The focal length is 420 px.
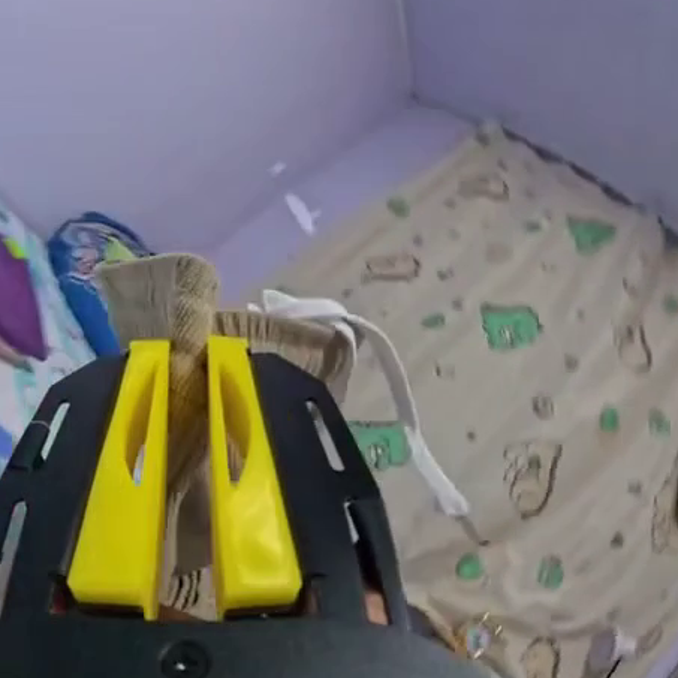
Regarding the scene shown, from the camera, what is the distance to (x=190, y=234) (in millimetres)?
1939

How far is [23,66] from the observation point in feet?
3.122

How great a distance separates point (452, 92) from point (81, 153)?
2.086m

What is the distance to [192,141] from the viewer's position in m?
1.648

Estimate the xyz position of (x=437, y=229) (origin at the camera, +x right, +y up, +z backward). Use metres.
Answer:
(0.455, 0.473, -1.865)

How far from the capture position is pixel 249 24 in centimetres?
149.4

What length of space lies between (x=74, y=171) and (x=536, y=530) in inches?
82.35

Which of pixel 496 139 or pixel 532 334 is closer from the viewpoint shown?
pixel 532 334

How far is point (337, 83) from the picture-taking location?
79.90 inches

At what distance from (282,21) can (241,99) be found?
0.421 meters

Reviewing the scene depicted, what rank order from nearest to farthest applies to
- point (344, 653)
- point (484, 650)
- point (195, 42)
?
1. point (344, 653)
2. point (484, 650)
3. point (195, 42)

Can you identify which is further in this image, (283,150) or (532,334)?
(283,150)

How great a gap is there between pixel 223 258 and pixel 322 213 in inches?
21.61

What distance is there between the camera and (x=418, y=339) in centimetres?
161.0

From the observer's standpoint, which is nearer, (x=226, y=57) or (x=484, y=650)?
(x=484, y=650)

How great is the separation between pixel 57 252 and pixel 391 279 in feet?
4.351

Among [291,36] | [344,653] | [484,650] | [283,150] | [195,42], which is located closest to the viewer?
[344,653]

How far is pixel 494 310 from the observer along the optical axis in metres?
1.645

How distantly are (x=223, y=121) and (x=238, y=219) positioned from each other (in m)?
0.543

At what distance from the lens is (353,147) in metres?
2.351

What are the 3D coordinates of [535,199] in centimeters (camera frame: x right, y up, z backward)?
(97.3, 63.6, -191.8)

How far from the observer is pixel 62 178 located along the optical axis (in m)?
1.294

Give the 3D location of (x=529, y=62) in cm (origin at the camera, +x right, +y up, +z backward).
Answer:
(106.2, 132.9, -181.5)
